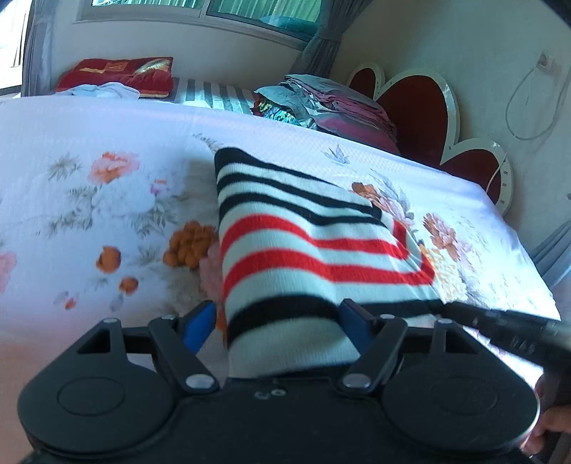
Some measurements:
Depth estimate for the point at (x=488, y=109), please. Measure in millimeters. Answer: 821 millimeters
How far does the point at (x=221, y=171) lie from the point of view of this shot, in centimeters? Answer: 25.1 centimeters
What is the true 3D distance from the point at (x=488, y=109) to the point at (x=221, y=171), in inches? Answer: 51.2 inches
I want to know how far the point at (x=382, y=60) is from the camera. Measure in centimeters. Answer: 143.3 centimeters
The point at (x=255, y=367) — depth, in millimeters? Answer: 123 millimeters
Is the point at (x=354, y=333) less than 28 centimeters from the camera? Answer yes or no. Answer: yes
